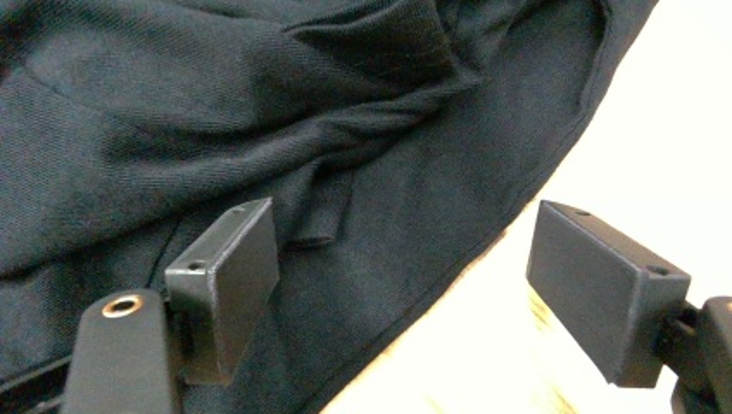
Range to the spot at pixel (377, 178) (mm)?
119 millimeters

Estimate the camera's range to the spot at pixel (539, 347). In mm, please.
95 millimeters

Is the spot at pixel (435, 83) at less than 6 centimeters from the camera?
no

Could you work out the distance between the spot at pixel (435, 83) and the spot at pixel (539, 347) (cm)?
7.9 centimeters

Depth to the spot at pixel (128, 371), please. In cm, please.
4.6 centimeters

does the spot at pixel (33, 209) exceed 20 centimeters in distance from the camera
no

